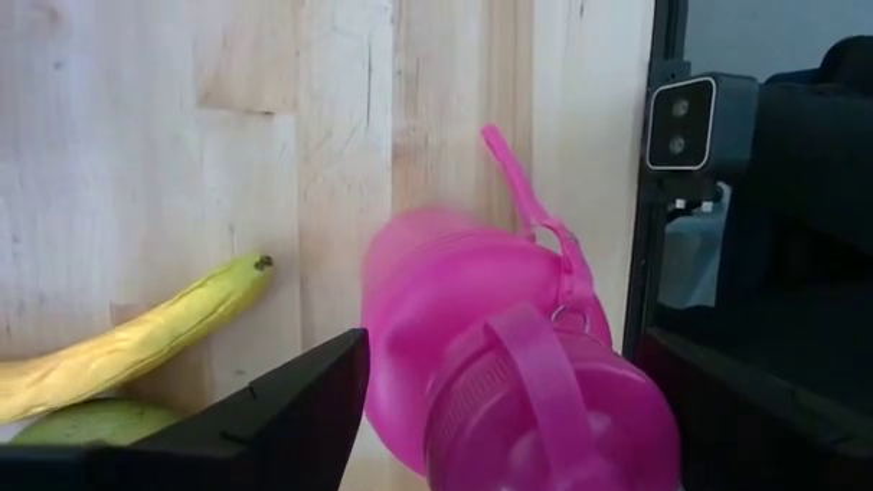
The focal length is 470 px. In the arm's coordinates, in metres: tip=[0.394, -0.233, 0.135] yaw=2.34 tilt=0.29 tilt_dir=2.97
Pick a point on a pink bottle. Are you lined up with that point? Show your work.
Pink bottle: pixel (510, 408)
Going straight down, the gripper lands at: (508, 345)
Error right in the picture ≈ -0.011 m
Error up in the picture ≈ 0.002 m
Picture right, in the arm's axes = (cos(yaw), sin(yaw)) = (cos(2.34), sin(2.34)) = (-0.696, 0.718)
Picture up, in the arm's axes = (-sin(yaw), cos(yaw)) = (-0.718, -0.696)
Move = error right × picture right + error up × picture up = -0.011 × (-0.696, 0.718) + 0.002 × (-0.718, -0.696) = (0.006, -0.009) m
Goal = tip + move = (0.394, -0.233) + (0.006, -0.009) = (0.400, -0.242) m
Distance to move = √(0.006² + (-0.009)²) = 0.011 m
Lined up (within 0.02 m)? 0.011 < 0.02, so yes
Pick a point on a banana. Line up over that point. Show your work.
Banana: pixel (52, 380)
Going straight down, the gripper lands at: (508, 345)
Error right in the picture ≈ -0.158 m
Error up in the picture ≈ -0.041 m
Picture right, in the arm's axes = (cos(yaw), sin(yaw)) = (cos(2.34), sin(2.34)) = (-0.696, 0.718)
Picture up, in the arm's axes = (-sin(yaw), cos(yaw)) = (-0.718, -0.696)
Move = error right × picture right + error up × picture up = -0.158 × (-0.696, 0.718) + (-0.041) × (-0.718, -0.696) = (0.139, -0.085) m
Goal = tip + move = (0.394, -0.233) + (0.139, -0.085) = (0.533, -0.318) m
Distance to move = √(0.139² + (-0.085)²) = 0.163 m
Lined up already (within 0.02 m)? 0.163 ≥ 0.02, so no
